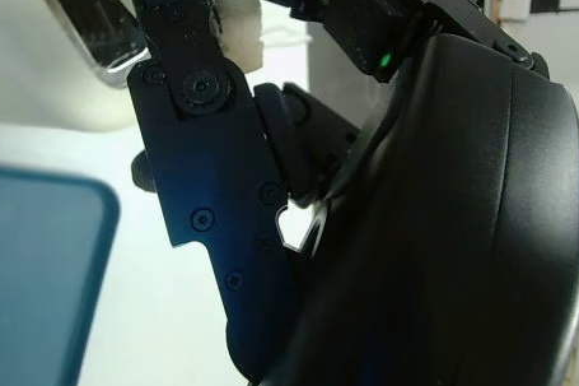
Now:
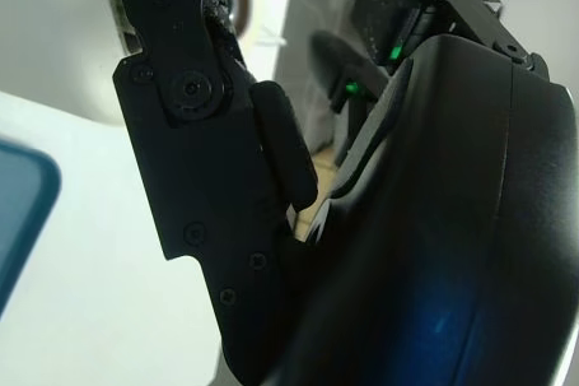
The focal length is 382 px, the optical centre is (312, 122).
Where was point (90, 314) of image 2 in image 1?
[176, 320]
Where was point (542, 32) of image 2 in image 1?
out of view
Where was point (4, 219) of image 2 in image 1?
[78, 243]
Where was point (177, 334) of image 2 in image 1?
hidden
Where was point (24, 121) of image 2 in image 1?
[77, 155]
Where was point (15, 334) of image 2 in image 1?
[110, 344]
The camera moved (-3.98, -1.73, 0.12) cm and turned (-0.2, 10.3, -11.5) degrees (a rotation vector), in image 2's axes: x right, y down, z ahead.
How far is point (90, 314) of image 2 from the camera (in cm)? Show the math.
In image 1: (176, 320)
Lens distortion: small
Corrected for the turn = (176, 320) rotated by (0.2, -10.3, 11.5) degrees = (51, 296)
Parallax in x = 51 - 90 = -39 px
Pixels from centre = 51 - 312 = -261 px
Depth = (focal length * move right - pixels from centre * move ahead) / parallax = (382 * (-3.98) - (-261) * 0.12) / (-39) = (-1520.36 - (-31.32)) / (-39) = -1489.04 / (-39) = 38.2 cm
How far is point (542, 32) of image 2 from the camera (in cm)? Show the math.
In image 1: out of view, so can't triangulate
Depth ~ 359.5 cm
